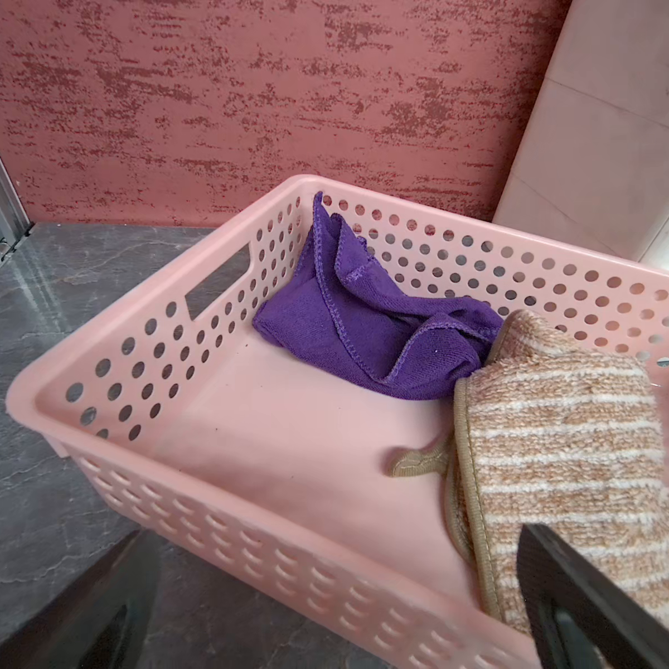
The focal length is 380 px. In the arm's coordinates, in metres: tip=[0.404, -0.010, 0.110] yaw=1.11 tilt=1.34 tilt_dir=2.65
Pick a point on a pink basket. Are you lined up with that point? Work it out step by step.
Pink basket: at (236, 449)
Where the gripper would land if it went straight down: (333, 574)
Gap right in the picture ≈ -0.050 m
Gap up in the picture ≈ 0.085 m
Picture right, in the arm's axes = (cos(yaw), sin(yaw)) = (cos(1.11), sin(1.11)) = (0.445, 0.896)
Picture up, in the arm's axes = (-sin(yaw), cos(yaw)) = (-0.896, 0.445)
Move = gap right × picture right + gap up × picture up = -0.050 × (0.445, 0.896) + 0.085 × (-0.896, 0.445) = (-0.098, -0.007) m
New position = tip + move = (0.404, -0.010) + (-0.098, -0.007) = (0.306, -0.017) m
Distance to move = √((-0.098)² + (-0.007)²) = 0.098 m
Lined up (within 0.02 m)? 0.098 ≥ 0.02, so no
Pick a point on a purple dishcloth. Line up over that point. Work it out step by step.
Purple dishcloth: at (396, 342)
Where the gripper would land if it went straight down: (333, 574)
Gap right in the picture ≈ 0.048 m
Gap up in the picture ≈ 0.155 m
Picture right, in the arm's axes = (cos(yaw), sin(yaw)) = (cos(1.11), sin(1.11)) = (0.445, 0.896)
Picture up, in the arm's axes = (-sin(yaw), cos(yaw)) = (-0.896, 0.445)
Move = gap right × picture right + gap up × picture up = 0.048 × (0.445, 0.896) + 0.155 × (-0.896, 0.445) = (-0.118, 0.112) m
New position = tip + move = (0.404, -0.010) + (-0.118, 0.112) = (0.286, 0.102) m
Distance to move = √((-0.118)² + 0.112²) = 0.163 m
Lined up before the move (within 0.02 m)? 0.163 ≥ 0.02, so no
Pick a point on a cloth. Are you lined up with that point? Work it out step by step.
Cloth: at (556, 458)
Where the gripper would land if it went straight down: (333, 574)
Gap right in the picture ≈ 0.112 m
Gap up in the picture ≈ 0.061 m
Picture right, in the arm's axes = (cos(yaw), sin(yaw)) = (cos(1.11), sin(1.11)) = (0.445, 0.896)
Picture up, in the arm's axes = (-sin(yaw), cos(yaw)) = (-0.896, 0.445)
Move = gap right × picture right + gap up × picture up = 0.112 × (0.445, 0.896) + 0.061 × (-0.896, 0.445) = (-0.005, 0.127) m
New position = tip + move = (0.404, -0.010) + (-0.005, 0.127) = (0.399, 0.117) m
Distance to move = √((-0.005)² + 0.127²) = 0.127 m
Lined up (within 0.02 m)? 0.127 ≥ 0.02, so no
